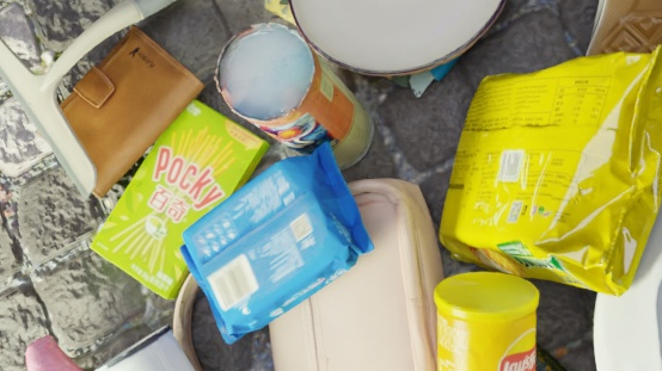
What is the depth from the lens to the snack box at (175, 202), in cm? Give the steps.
Opposite edges: (227, 117), (128, 275)
Real size across the line of sight ≈ 15.8 cm
Apparent size = √((227 − 128)² + (275 − 117)²) = 186 px
Focal length ≈ 1100 px
Depth = focal length × real size ÷ apparent size = 1100 × 15.8 ÷ 186 = 93.4 cm
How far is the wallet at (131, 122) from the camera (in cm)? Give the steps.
Opposite edges: (194, 74), (90, 192)
Real size across the line of sight ≈ 13.6 cm
Apparent size = √((194 − 90)² + (192 − 74)²) = 157 px
Depth = focal length × real size ÷ apparent size = 1100 × 13.6 ÷ 157 = 95.3 cm
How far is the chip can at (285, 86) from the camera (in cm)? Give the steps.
Opposite edges: (232, 37), (355, 164)
Real size across the line of sight ≈ 13.3 cm
Apparent size = √((355 − 232)² + (164 − 37)²) = 177 px
Depth = focal length × real size ÷ apparent size = 1100 × 13.3 ÷ 177 = 82.7 cm
